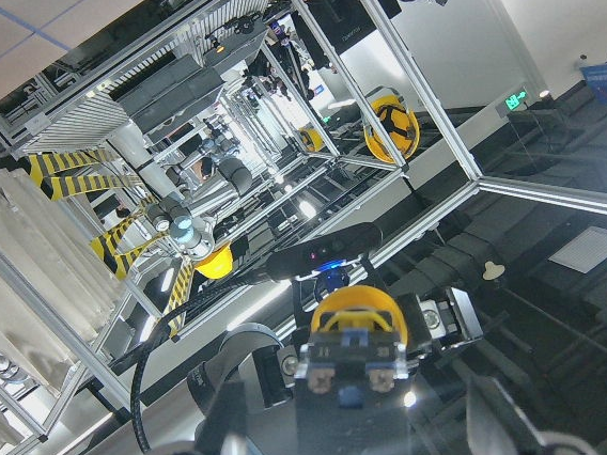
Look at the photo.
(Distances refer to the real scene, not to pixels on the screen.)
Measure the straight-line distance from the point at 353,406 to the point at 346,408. approx 0.3 cm
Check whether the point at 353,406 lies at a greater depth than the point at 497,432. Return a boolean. True
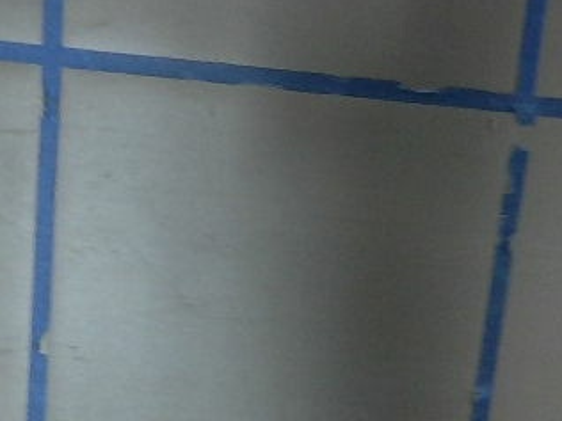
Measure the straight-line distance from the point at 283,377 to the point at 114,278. approx 10.7 cm
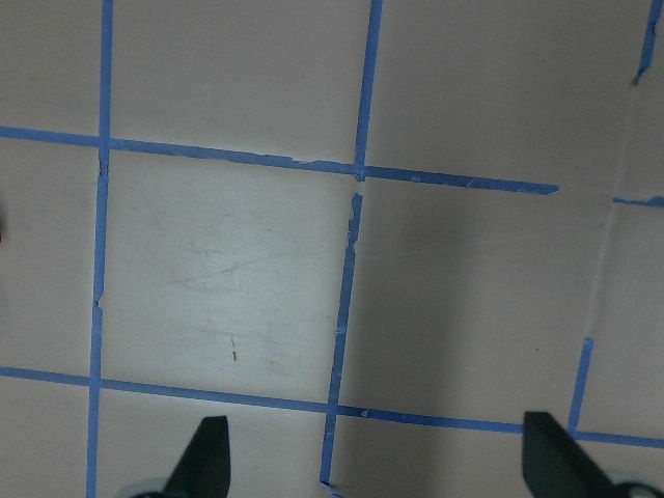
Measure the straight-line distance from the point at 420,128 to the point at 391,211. approx 8.0 cm
